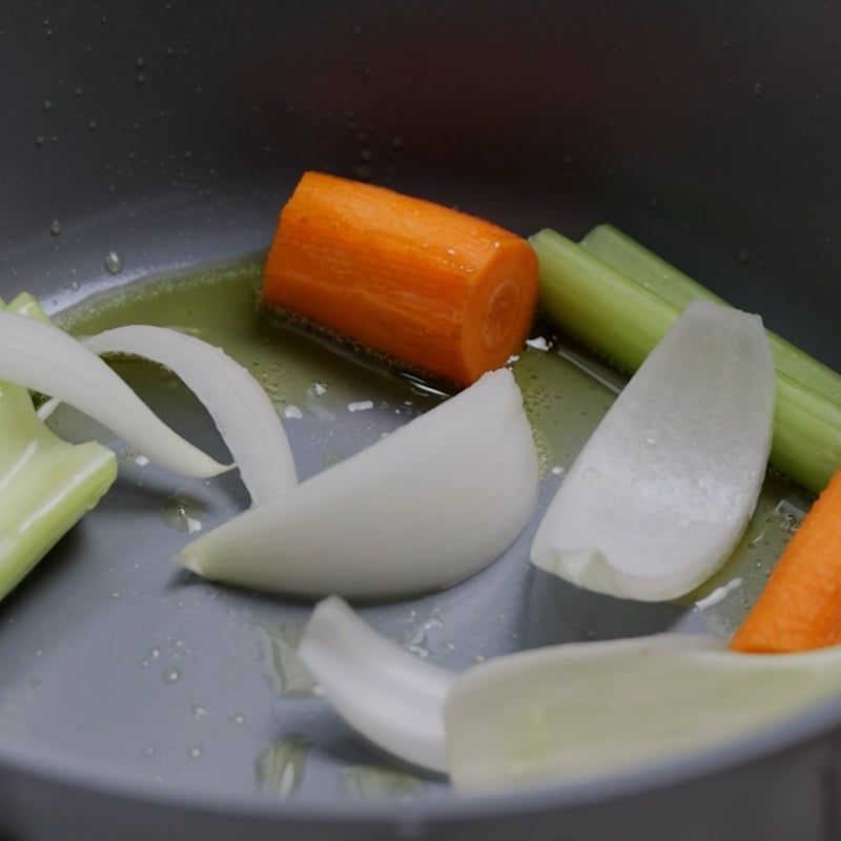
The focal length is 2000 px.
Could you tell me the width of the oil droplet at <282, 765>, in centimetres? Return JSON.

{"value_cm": 0.8}

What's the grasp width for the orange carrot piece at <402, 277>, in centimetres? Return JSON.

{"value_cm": 3.1}

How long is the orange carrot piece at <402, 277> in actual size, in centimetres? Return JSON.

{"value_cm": 5.2}

